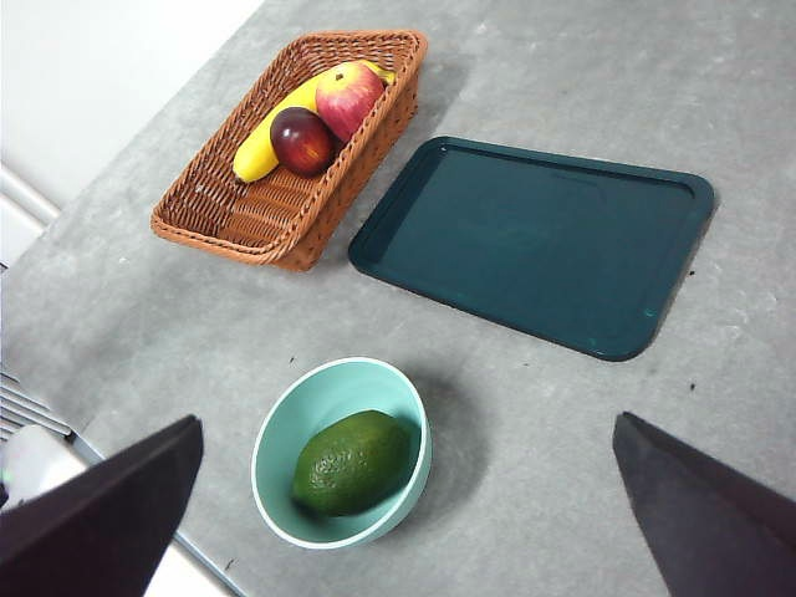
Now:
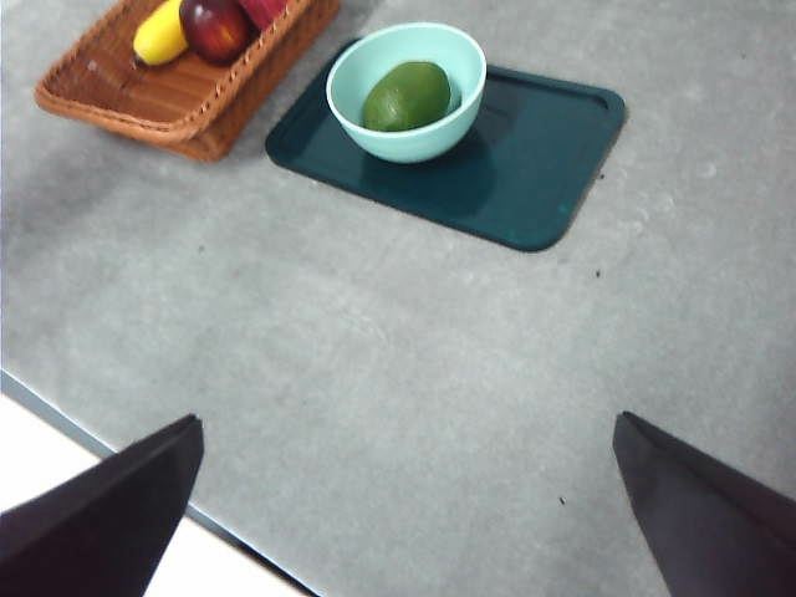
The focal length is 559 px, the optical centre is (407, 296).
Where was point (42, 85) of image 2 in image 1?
[157, 212]
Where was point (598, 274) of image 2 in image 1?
[693, 387]
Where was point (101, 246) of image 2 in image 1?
[207, 358]
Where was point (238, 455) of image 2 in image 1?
[323, 580]
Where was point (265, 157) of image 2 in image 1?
[348, 265]
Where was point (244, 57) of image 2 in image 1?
[325, 176]
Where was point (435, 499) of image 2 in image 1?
out of view
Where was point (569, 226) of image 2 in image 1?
[656, 332]
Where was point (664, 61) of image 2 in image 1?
[758, 136]
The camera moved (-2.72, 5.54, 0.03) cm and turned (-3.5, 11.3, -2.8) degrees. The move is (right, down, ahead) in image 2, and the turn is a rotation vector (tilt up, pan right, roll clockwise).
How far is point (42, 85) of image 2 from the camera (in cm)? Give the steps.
Same point in image 1: (157, 212)
Lens distortion: small
With the camera's turn undone = (157, 212) rotated by (3.5, -11.3, 2.8) degrees = (12, 148)
Disparity in y = 148 − 85 = 63 px
Pixels from centre = 148 − 296 = -148 px
Depth = (focal length × move down − pixels from centre × move ahead) ÷ disparity = (559 × 5.54 − (-148) × 0.03) ÷ 63 = (3096.86 − (-4.44)) ÷ 63 = 3101.3 ÷ 63 = 49.2 cm
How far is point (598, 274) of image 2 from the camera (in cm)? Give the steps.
Same point in image 1: (693, 387)
Lens distortion: small
With the camera's turn undone = (693, 387) rotated by (3.5, -11.3, 2.8) degrees = (560, 357)
Disparity in y = 357 − 274 = 83 px
Pixels from centre = 357 − 296 = 61 px
Depth = (focal length × move down − pixels from centre × move ahead) ÷ disparity = (559 × 5.54 − 61 × 0.03) ÷ 83 = (3096.86 − 1.83) ÷ 83 = 3095.03 ÷ 83 = 37.3 cm
